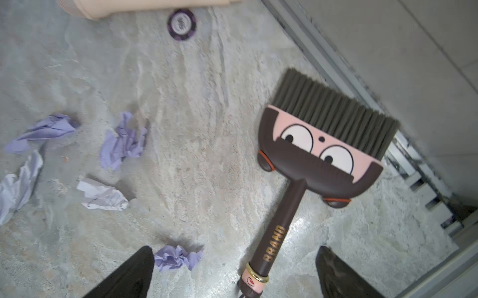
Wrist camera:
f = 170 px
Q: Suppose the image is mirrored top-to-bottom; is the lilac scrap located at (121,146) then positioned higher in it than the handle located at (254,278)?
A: no
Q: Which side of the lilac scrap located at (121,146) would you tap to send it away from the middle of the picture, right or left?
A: right
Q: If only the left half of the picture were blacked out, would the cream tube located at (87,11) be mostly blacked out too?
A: yes
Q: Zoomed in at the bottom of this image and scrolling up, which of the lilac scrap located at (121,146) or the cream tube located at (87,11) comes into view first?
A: the lilac scrap
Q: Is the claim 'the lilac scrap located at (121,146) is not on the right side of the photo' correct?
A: yes
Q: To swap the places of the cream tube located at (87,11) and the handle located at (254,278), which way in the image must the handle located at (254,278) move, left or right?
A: left
